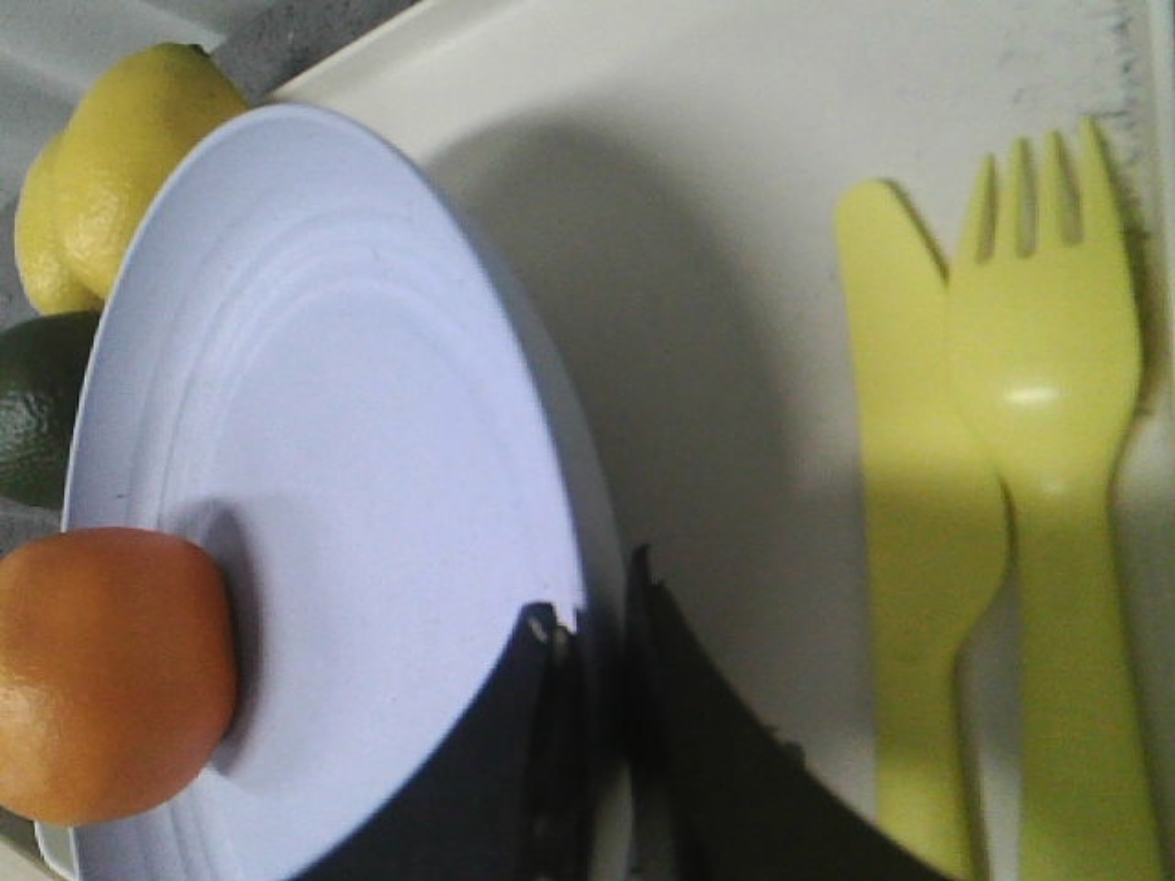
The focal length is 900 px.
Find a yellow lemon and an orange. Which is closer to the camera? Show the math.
Yellow lemon: pixel (166, 96), depth ≈ 27.9 cm
Orange: pixel (116, 624), depth ≈ 21.1 cm
Compare the depths: 21.1 < 27.9
Answer: orange
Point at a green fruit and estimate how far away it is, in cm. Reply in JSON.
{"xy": [43, 349], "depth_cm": 29.6}
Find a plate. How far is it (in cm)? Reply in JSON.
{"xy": [327, 395], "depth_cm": 20.9}
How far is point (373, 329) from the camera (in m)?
0.195
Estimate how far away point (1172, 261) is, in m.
0.121
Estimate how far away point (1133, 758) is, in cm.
11.8
